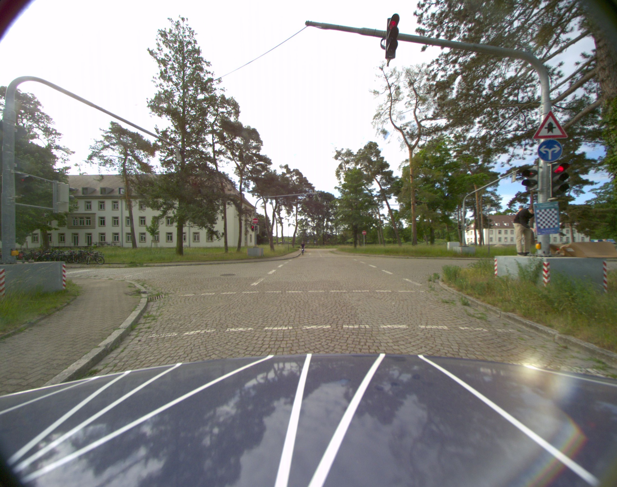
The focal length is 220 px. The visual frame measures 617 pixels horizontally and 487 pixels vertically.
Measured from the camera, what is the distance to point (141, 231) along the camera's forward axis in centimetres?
4693

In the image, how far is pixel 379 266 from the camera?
15037mm

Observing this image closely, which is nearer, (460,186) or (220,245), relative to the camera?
(460,186)

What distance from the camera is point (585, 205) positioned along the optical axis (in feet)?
80.1

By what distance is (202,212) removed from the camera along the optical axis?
58.5 feet

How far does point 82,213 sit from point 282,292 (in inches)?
2483

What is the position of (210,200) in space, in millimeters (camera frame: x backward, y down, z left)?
(-21184, -4422, 9665)

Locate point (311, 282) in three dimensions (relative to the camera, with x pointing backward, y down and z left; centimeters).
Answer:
(-917, 156, -7)

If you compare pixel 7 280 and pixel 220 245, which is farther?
pixel 220 245

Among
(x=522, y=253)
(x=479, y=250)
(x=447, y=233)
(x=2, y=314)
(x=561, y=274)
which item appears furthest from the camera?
(x=447, y=233)

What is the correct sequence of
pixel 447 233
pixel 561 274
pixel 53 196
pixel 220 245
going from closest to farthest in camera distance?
pixel 561 274 → pixel 53 196 → pixel 220 245 → pixel 447 233

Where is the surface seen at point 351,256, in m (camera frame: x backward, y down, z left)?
(-27.69, 1.33, -5.31)

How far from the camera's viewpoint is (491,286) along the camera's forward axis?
19.2 feet

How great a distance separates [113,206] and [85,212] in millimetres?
6179

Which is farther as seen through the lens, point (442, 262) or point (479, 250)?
point (479, 250)

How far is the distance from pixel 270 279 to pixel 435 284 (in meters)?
6.93

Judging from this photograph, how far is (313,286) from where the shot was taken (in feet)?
27.4

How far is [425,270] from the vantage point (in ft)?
43.0

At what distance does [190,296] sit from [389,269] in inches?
424

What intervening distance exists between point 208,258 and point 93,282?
11015 millimetres

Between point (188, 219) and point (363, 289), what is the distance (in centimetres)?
1511

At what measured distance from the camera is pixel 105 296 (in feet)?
23.0

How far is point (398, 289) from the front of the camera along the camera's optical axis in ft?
25.2
